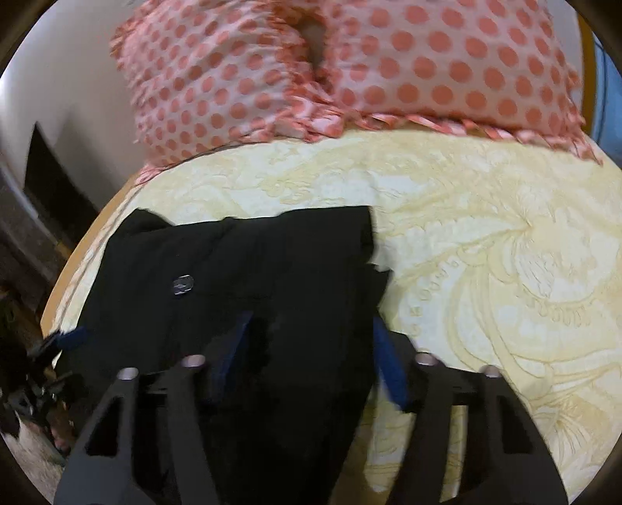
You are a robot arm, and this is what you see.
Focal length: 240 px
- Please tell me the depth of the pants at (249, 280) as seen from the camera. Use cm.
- 13.0 centimetres.
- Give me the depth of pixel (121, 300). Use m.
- 0.156 metres.
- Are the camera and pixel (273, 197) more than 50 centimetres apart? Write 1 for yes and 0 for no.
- 0
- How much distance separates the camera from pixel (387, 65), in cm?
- 21.5 centimetres.
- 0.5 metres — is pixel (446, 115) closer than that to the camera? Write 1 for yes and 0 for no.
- 1
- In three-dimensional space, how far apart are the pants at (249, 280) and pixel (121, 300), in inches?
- 5.2 inches.
